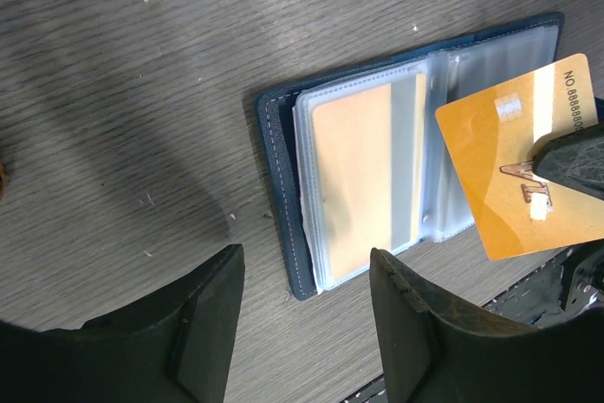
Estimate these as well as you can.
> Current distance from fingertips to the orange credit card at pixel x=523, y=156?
It measures 100 millimetres.
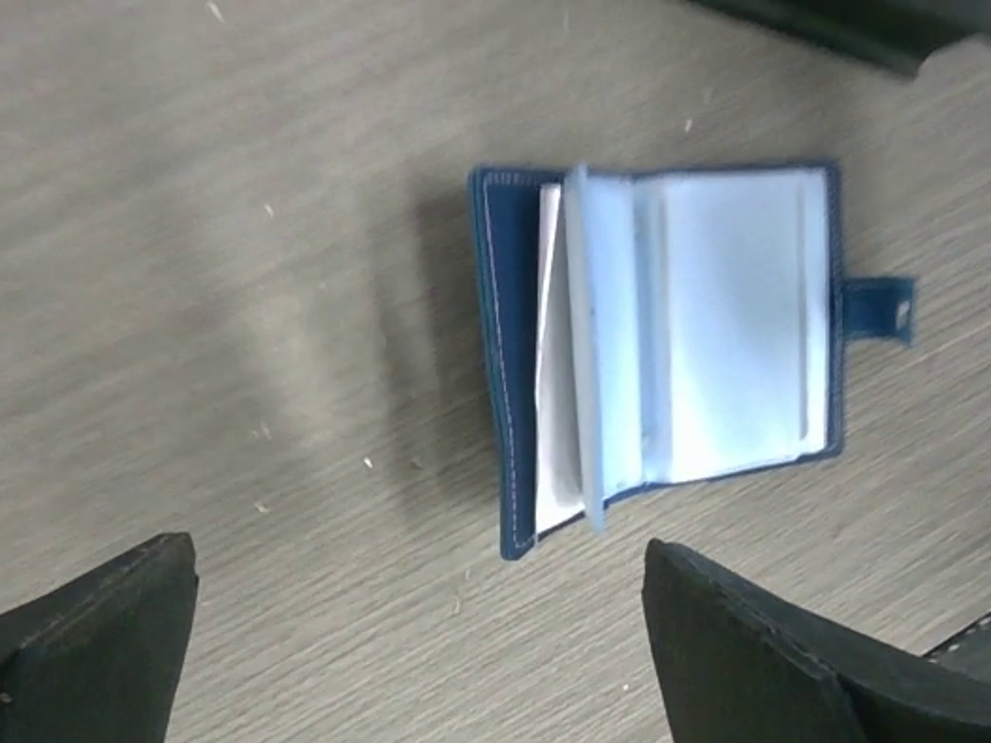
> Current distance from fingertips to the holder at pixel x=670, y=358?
It measures 144 millimetres.
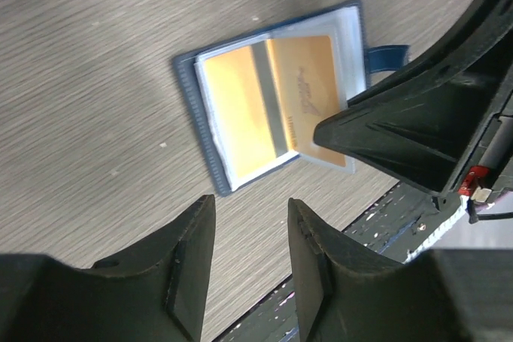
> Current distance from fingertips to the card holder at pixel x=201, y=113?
It measures 91 millimetres.
